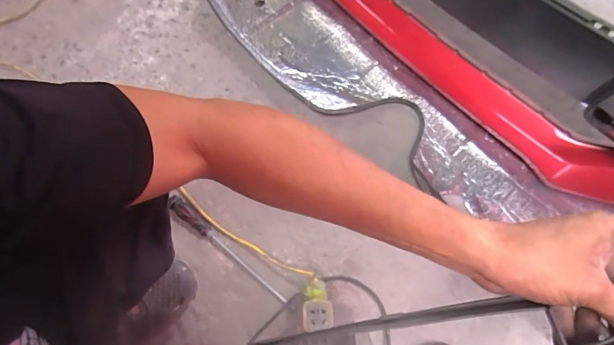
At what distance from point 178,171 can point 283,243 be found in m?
0.41

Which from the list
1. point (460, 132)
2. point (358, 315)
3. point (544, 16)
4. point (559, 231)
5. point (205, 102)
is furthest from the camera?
point (460, 132)

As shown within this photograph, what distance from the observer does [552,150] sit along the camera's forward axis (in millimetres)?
703

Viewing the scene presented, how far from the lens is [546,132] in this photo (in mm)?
698

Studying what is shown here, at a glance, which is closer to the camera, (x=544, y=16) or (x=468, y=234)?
(x=468, y=234)

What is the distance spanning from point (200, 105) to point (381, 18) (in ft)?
2.11

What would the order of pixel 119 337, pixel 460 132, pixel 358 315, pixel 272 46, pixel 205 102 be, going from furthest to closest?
pixel 272 46, pixel 460 132, pixel 358 315, pixel 119 337, pixel 205 102

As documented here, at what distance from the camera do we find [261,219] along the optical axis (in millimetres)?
702

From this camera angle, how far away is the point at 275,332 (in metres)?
0.62

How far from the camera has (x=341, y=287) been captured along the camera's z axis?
64.8 cm

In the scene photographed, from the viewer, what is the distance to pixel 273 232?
693mm

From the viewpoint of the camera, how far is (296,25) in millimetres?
865

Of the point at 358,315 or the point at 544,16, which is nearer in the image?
the point at 544,16

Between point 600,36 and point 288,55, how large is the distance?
0.55 meters

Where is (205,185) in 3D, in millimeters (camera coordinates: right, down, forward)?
(-198, 26, 724)

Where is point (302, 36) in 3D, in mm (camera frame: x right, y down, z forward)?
(-11, -313, 853)

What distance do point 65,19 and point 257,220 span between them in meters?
0.66

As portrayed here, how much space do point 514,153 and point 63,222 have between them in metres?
0.76

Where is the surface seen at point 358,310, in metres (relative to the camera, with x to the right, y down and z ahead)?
(0.088, 0.236, 0.633)

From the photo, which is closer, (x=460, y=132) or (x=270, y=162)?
(x=270, y=162)

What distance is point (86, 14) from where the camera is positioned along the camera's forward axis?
0.86 metres

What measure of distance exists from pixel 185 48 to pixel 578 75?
75.5 centimetres

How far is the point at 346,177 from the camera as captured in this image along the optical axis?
292mm
